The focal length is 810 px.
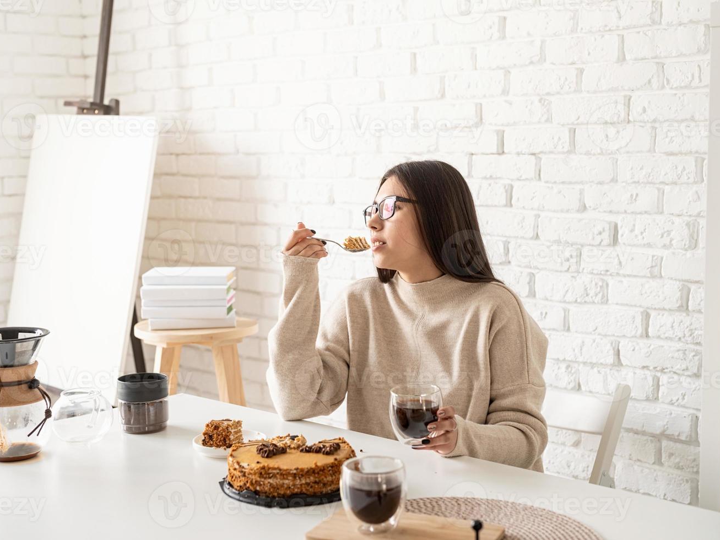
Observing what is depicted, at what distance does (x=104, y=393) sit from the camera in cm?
302

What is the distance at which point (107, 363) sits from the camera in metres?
3.01

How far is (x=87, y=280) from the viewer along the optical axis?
3147 millimetres

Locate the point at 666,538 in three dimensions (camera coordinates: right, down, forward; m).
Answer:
(0.45, 0.40, 1.20)

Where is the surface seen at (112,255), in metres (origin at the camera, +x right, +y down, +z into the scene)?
(-0.94, -0.06, 3.07)

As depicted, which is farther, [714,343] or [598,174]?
[598,174]

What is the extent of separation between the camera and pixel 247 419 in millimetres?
1867

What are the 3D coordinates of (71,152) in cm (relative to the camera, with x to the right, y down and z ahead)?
(-118, -48, 332)

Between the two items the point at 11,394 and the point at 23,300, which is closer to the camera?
the point at 11,394

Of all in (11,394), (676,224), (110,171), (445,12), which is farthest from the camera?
(110,171)

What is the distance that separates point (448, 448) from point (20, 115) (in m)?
2.86

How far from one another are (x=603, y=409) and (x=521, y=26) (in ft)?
3.76

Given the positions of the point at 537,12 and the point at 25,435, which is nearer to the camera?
the point at 25,435

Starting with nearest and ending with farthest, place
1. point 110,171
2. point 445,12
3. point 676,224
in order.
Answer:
point 676,224, point 445,12, point 110,171

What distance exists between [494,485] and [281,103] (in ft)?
6.72

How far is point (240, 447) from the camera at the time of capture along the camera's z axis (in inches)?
58.3

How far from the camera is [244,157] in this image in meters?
3.28

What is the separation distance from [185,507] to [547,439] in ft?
2.59

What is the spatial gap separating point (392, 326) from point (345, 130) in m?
1.17

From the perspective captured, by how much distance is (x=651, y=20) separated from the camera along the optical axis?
2.16 meters

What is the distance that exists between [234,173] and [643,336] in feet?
5.84

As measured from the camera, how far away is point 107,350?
303 cm

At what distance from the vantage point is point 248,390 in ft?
11.1
